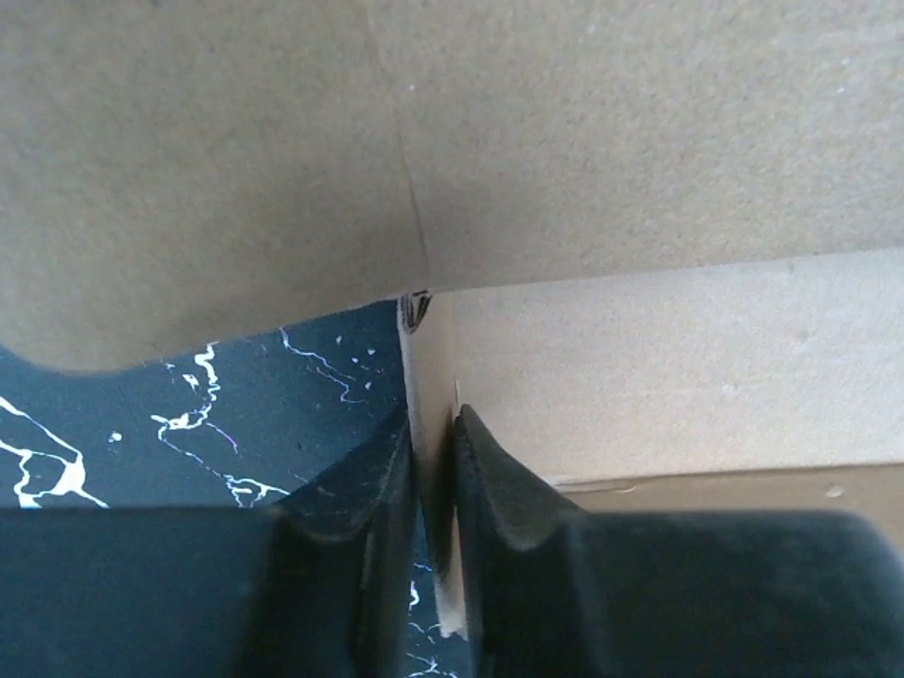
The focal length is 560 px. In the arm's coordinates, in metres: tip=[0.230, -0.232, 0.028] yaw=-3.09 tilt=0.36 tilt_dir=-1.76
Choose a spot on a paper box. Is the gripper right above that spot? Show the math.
Paper box: at (636, 353)
Going straight down, the gripper lands at: (435, 413)
Gap right in the picture ≈ 0.054 m
Gap up in the picture ≈ 0.014 m
Picture right, in the arm's axes = (cos(yaw), sin(yaw)) = (cos(-3.09), sin(-3.09)) = (-0.999, -0.052)
Picture up, in the arm's axes = (-sin(yaw), cos(yaw)) = (0.052, -0.999)
Move = gap right × picture right + gap up × picture up = 0.054 × (-0.999, -0.052) + 0.014 × (0.052, -0.999) = (-0.053, -0.017) m
New position = tip + move = (0.230, -0.232) + (-0.053, -0.017) = (0.177, -0.249) m
Distance to move = √((-0.053)² + (-0.017)²) = 0.056 m
Lined up (within 0.02 m)? 0.056 ≥ 0.02, so no
